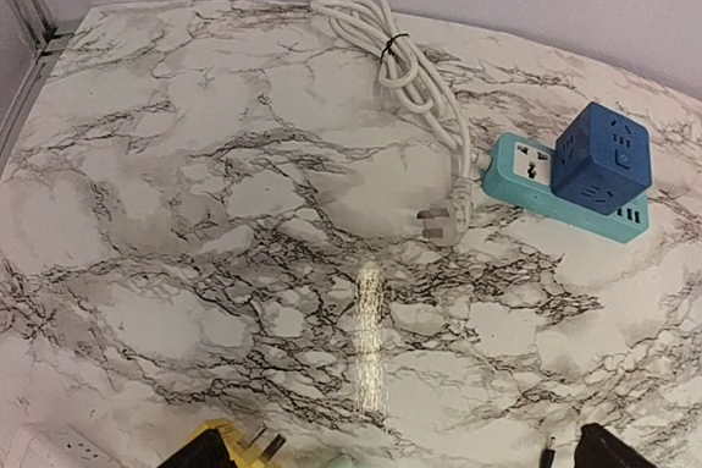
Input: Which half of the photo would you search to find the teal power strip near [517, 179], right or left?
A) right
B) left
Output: A
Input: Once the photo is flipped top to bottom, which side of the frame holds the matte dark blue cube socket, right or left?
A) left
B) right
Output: B
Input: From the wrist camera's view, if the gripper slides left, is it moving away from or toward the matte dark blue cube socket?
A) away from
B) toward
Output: A
